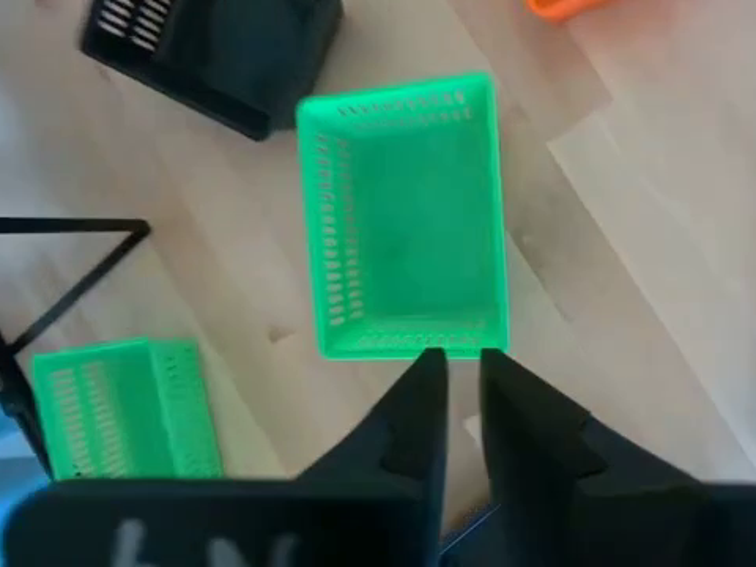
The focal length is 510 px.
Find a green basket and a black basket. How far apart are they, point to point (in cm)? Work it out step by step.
Green basket: at (120, 391), depth ≈ 40.3 cm
Black basket: at (229, 54), depth ≈ 35.6 cm
Offset across the image ≈ 26.9 cm
Depth offset = 40.3 − 35.6 = 4.7 cm
Distance = √(offset across the image² + depth offset²) = √(26.9² + 4.7²) = 27.3 cm
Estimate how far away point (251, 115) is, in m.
0.329
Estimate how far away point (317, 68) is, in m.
0.333
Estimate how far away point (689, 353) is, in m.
0.302
